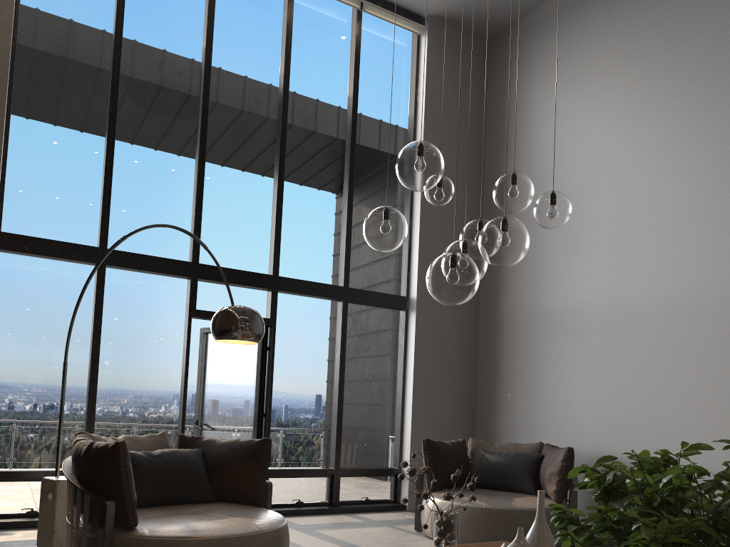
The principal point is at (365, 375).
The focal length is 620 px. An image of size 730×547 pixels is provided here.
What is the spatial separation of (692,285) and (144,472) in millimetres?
4708

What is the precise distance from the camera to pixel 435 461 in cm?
594

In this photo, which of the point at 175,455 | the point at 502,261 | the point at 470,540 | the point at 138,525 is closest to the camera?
the point at 502,261

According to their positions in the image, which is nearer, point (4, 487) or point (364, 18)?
point (4, 487)

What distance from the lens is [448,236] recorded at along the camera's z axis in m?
7.62

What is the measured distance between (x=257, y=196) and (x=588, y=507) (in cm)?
657

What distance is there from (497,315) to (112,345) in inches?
170

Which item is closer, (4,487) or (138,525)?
(138,525)

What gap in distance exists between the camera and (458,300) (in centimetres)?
273

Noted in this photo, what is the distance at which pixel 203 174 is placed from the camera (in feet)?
20.6

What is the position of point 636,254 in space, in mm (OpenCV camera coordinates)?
(2577, -1142, 5913)

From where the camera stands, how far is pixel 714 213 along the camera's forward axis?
5.28m

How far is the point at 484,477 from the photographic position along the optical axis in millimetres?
6113

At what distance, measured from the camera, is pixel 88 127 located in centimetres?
584

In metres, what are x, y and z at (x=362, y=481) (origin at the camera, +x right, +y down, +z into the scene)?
(-0.03, 1.23, 7.20)

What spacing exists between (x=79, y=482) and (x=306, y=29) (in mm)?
5730

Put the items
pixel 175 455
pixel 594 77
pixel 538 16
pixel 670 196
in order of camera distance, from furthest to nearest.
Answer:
pixel 538 16
pixel 594 77
pixel 670 196
pixel 175 455

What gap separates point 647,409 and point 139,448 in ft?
14.4

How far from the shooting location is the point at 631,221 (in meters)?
6.00

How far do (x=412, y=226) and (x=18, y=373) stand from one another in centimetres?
453

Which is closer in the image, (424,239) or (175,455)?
(175,455)

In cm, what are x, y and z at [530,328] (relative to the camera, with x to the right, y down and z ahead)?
(186, -52, 705)

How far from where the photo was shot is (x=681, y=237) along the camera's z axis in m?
5.53
